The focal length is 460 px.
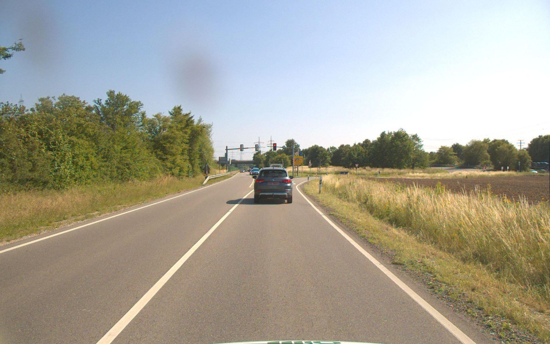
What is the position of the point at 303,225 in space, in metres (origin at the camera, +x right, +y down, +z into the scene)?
(0.67, 1.48, 12.89)

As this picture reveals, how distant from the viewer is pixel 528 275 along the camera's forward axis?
7124 millimetres

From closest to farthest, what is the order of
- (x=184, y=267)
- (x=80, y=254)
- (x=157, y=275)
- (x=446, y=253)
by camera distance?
(x=157, y=275), (x=184, y=267), (x=80, y=254), (x=446, y=253)

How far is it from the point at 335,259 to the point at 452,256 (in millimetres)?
2442

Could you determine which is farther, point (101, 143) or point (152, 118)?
point (152, 118)

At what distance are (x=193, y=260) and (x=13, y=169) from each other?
12244 millimetres

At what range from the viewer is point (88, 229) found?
11572 mm

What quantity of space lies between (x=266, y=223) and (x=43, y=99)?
14.6m

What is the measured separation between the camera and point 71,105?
22332mm

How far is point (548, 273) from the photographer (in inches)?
260

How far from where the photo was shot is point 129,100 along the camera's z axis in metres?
41.1

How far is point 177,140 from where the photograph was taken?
44793mm

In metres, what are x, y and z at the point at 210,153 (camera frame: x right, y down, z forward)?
(-10.53, -2.31, 70.54)

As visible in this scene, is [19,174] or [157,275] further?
[19,174]

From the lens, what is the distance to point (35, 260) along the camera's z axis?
7623 mm

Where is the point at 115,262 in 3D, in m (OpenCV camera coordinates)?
(-2.70, 1.46, 7.61)

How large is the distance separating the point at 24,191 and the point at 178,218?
659 cm

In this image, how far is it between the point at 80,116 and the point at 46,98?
2995 millimetres

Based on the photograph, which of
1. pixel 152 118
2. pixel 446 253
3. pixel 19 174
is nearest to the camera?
pixel 446 253

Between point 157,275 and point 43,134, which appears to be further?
point 43,134

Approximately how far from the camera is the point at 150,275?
6584 mm

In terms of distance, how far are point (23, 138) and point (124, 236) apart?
11.3 metres

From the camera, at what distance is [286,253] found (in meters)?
8.46
